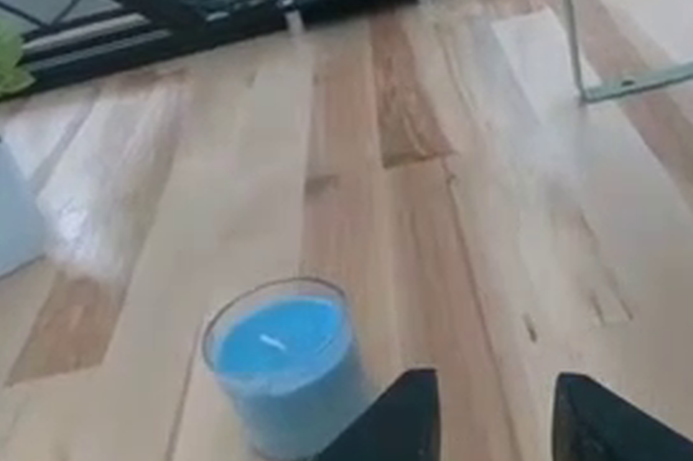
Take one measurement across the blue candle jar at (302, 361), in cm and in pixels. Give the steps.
Real size ≈ 4.5 cm
Edge pixels: (232, 400), (353, 334)
Size in pixels = sqrt((353 - 232)^2 + (400 - 334)^2) = 138 px
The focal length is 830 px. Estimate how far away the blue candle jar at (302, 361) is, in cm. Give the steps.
Depth = focal length * real size / size in pixels = 830 * 4.5 / 138 = 27.1 cm
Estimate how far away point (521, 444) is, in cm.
27.3
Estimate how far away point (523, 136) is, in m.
0.449
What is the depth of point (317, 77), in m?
0.591
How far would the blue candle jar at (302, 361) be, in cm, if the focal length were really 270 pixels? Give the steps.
Depth = focal length * real size / size in pixels = 270 * 4.5 / 138 = 8.8 cm
